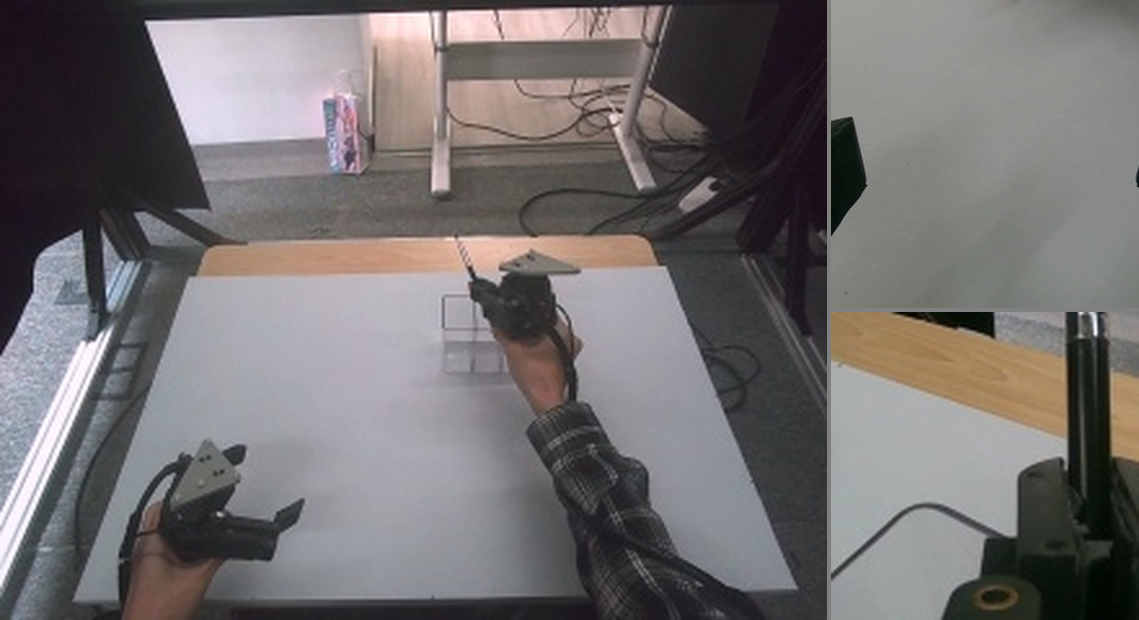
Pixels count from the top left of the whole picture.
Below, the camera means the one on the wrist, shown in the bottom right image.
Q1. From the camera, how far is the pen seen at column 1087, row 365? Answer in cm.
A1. 11.2 cm

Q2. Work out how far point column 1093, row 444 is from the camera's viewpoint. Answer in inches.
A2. 4.3 in

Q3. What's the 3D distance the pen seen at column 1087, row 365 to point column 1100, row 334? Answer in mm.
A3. 8 mm

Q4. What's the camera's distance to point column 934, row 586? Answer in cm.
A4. 13.9 cm

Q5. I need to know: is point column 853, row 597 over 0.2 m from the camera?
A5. no

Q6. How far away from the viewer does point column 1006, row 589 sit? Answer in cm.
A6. 7.6 cm

